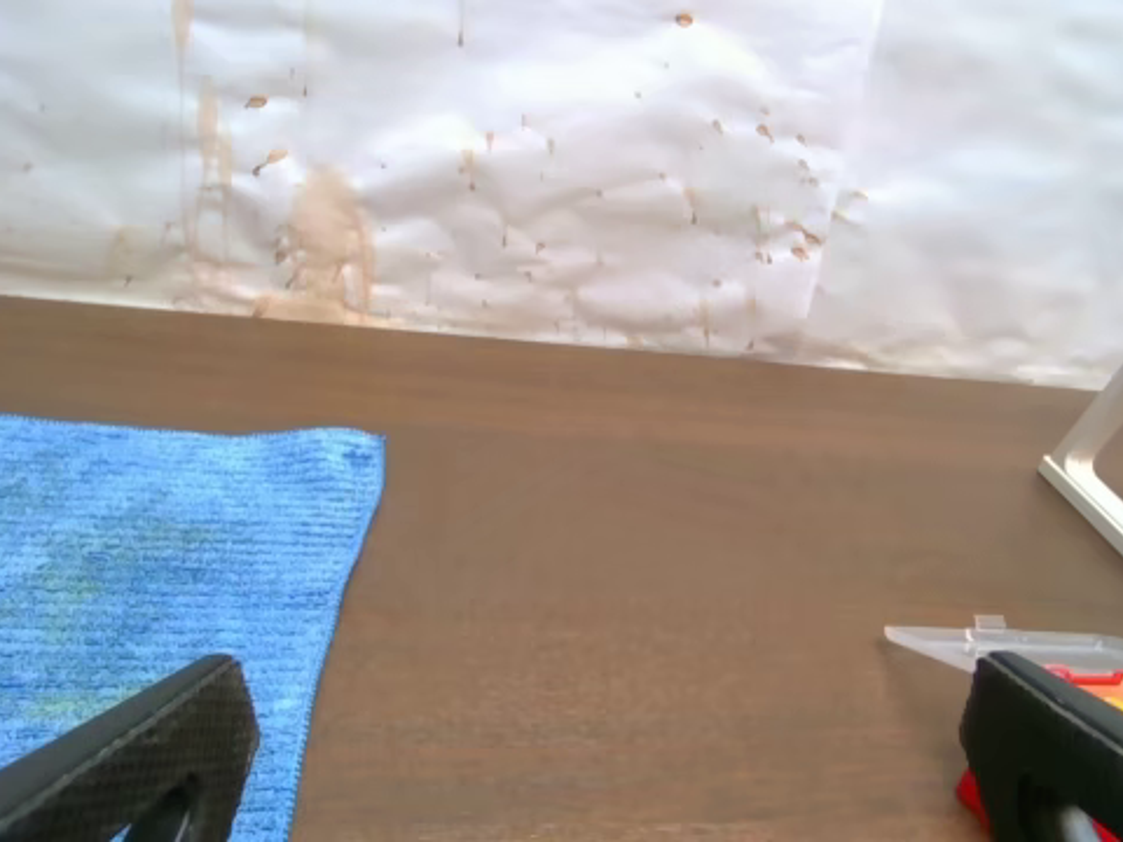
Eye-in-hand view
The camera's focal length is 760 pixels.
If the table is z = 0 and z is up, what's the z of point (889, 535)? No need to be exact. 0cm
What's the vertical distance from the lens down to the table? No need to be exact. 25cm
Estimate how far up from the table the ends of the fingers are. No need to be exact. 17cm
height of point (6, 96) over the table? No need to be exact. 14cm
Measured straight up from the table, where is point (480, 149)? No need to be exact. 14cm
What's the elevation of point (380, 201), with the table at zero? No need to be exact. 10cm
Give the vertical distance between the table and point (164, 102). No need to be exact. 15cm
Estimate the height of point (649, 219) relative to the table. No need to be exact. 11cm
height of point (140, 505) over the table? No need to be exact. 0cm
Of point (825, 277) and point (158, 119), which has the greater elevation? Point (158, 119)
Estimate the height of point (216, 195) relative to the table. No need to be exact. 9cm
